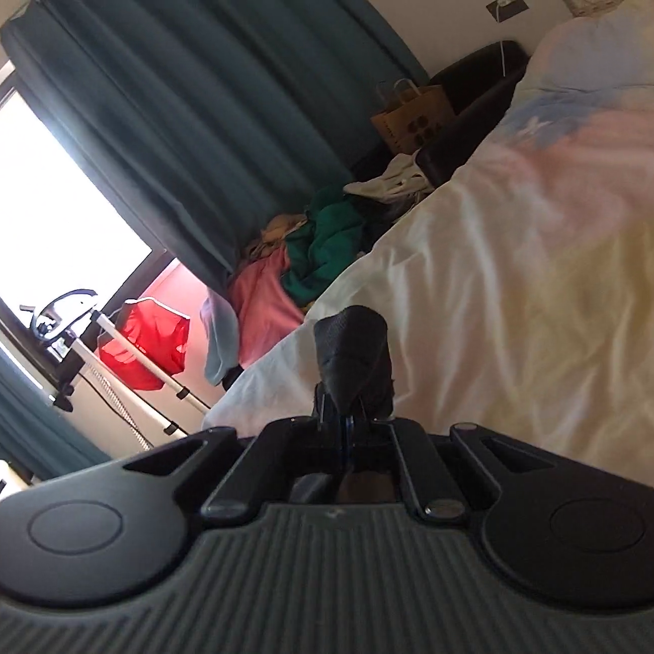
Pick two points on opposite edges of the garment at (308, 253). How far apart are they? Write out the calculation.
True size ~ 32.4 cm
Endpoints: (281, 281), (354, 208)
Apparent size = sqrt((354 - 281)**2 + (281 - 208)**2) = 103 px
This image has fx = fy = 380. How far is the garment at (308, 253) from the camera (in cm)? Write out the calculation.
Depth = focal length * true size / apparent size = 380 * 32.4 / 103 = 119.5 cm
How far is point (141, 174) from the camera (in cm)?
119.9
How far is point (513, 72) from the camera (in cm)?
96.1
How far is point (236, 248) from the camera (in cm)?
139.7
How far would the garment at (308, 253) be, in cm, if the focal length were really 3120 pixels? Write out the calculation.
Depth = focal length * true size / apparent size = 3120 * 32.4 / 103 = 981.4 cm
